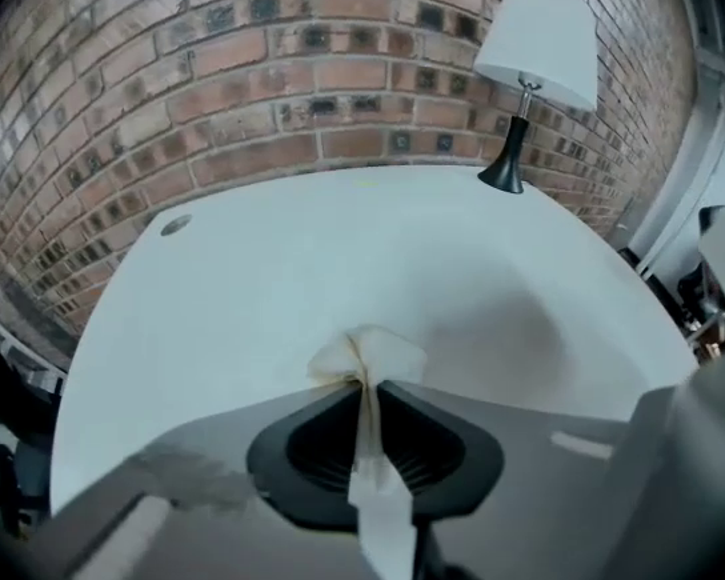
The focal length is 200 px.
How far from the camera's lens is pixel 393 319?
14.7 centimetres

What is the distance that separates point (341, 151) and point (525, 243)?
0.335 m

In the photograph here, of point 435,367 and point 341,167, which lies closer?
point 435,367

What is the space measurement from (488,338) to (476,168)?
43.3 centimetres

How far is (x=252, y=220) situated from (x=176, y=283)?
121 mm

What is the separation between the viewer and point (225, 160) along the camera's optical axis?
27.8 cm

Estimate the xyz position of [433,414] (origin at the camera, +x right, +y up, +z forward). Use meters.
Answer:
(0.027, -0.048, 0.069)

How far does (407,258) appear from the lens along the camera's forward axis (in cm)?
18.9

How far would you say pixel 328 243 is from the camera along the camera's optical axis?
0.672 feet

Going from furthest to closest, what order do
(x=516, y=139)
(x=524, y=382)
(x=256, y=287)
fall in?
1. (x=516, y=139)
2. (x=256, y=287)
3. (x=524, y=382)

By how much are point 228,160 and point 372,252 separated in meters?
0.324

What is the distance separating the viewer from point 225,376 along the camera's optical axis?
0.119 meters

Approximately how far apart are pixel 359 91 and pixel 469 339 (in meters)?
0.392

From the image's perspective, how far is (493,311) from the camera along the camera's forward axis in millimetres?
148

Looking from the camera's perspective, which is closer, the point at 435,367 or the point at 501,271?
the point at 435,367

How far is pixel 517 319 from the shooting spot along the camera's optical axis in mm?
142

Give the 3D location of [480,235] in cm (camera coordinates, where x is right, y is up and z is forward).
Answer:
(13.9, 6.4, 21.3)

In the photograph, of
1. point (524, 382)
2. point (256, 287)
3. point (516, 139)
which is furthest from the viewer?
point (516, 139)

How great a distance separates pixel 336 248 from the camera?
0.652 feet

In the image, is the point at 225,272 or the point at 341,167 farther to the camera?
the point at 341,167

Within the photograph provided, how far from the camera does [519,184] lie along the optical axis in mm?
302

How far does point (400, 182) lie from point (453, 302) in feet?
0.796

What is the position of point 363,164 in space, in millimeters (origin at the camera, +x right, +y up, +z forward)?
(1, 245, 354)
